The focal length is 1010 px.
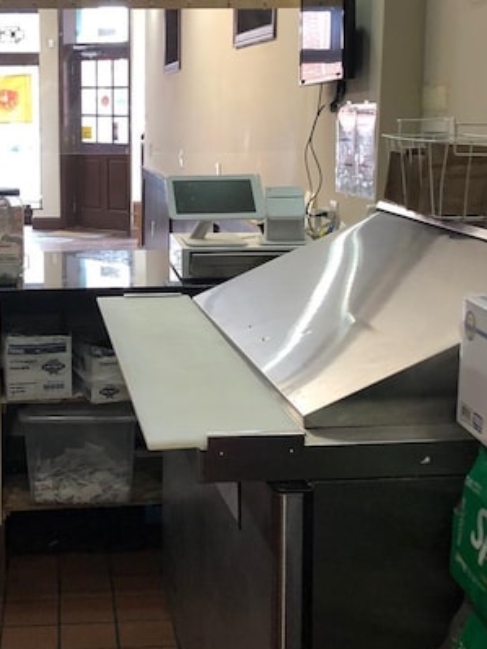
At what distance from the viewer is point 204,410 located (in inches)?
66.4

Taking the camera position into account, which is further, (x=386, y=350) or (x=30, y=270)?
(x=30, y=270)

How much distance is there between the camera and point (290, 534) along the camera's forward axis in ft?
5.35

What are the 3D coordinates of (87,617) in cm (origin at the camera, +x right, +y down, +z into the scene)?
(-44, 81, 283)

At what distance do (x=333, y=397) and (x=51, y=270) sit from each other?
5.59ft

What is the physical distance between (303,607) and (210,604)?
0.52m

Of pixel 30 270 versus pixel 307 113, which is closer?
pixel 30 270

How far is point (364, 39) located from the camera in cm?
322

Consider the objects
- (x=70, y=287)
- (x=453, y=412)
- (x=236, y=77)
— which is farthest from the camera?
(x=236, y=77)

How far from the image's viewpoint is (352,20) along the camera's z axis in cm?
324

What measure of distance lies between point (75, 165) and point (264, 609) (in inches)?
207

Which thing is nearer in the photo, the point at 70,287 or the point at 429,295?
the point at 429,295

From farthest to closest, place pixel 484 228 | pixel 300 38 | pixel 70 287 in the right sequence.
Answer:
pixel 300 38 → pixel 70 287 → pixel 484 228

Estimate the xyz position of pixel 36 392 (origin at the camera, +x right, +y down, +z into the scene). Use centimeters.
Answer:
(-60, 20, 292)

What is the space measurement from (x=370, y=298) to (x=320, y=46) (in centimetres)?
166

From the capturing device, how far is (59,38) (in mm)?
5377

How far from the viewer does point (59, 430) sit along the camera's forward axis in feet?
9.92

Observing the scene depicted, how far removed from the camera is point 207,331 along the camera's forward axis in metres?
2.23

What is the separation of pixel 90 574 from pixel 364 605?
1.56m

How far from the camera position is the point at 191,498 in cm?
234

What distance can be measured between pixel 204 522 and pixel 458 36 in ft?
5.09

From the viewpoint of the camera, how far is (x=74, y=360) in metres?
3.05

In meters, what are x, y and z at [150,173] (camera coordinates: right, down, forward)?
(-0.56, -0.92, 6.08)
